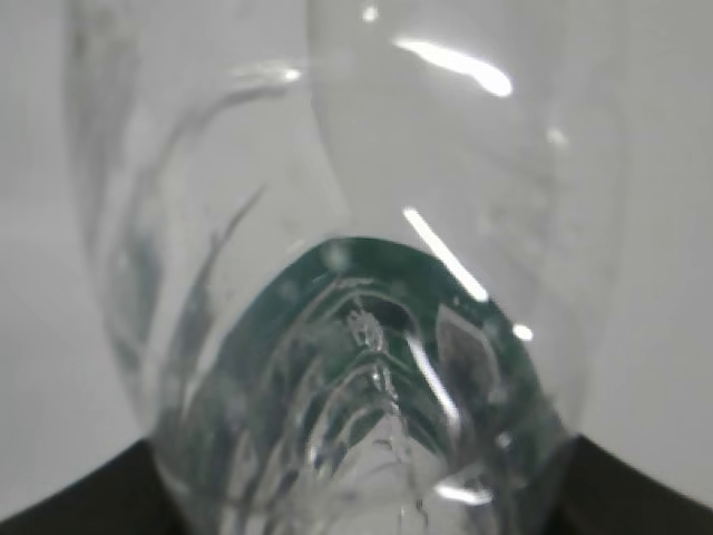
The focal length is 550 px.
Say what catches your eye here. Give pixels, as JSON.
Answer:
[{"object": "bottle", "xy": [335, 223]}]

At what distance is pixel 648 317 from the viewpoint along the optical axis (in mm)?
380

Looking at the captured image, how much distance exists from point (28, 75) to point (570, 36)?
0.317 metres

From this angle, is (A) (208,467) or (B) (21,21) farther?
(B) (21,21)

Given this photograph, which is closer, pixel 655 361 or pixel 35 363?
pixel 35 363

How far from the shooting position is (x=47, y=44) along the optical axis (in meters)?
0.300

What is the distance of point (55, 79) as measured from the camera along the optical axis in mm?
304

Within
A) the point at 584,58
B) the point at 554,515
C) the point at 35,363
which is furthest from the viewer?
the point at 584,58

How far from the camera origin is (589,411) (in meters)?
0.391

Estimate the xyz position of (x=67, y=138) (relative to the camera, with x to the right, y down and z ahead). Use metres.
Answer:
(-0.163, -0.061, 0.308)

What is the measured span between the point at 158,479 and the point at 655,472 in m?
0.409

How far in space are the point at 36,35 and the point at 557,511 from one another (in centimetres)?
33.5

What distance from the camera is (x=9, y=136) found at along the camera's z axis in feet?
0.910

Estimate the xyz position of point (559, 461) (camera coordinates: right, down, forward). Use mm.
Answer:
(27, 29, 75)

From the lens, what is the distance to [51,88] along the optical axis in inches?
11.86

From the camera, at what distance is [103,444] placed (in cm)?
31.6

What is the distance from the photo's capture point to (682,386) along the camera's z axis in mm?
380

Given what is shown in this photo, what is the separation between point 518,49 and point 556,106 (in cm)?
4.5
